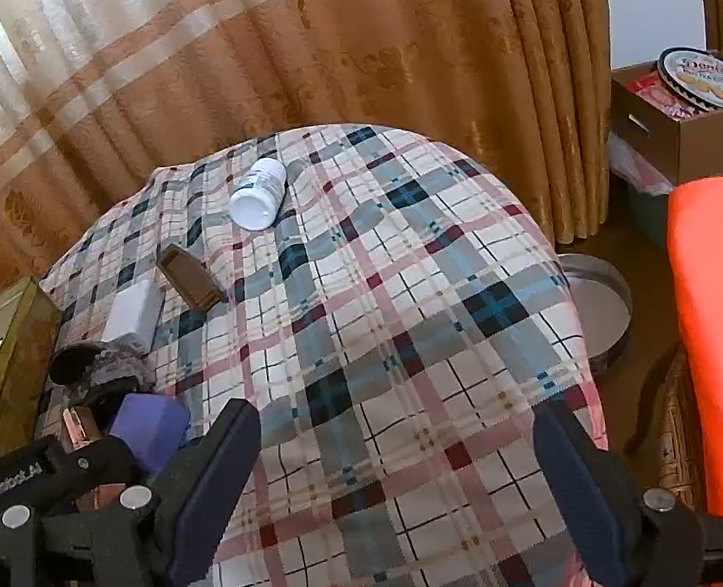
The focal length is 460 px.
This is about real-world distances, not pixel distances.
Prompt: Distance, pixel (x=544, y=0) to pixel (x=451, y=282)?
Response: ~620 millimetres

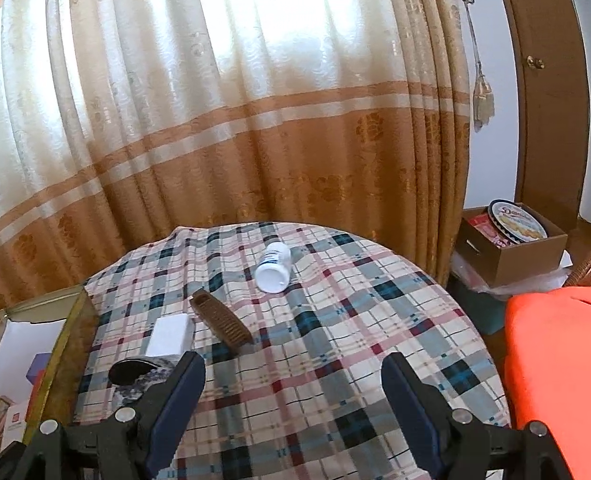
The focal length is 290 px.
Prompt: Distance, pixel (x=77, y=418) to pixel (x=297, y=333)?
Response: ~231 millimetres

